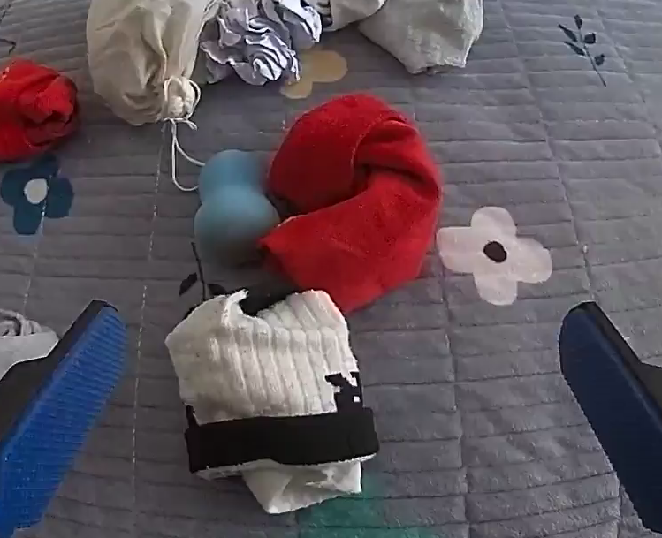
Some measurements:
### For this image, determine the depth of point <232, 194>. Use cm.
about 24.4 centimeters

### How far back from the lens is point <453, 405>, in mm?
about 231 millimeters

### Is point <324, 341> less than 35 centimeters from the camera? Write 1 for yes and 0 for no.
1

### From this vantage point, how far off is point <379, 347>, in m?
about 0.243 meters

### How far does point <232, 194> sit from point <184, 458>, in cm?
about 12.3 centimeters

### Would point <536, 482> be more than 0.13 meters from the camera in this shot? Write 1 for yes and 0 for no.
1

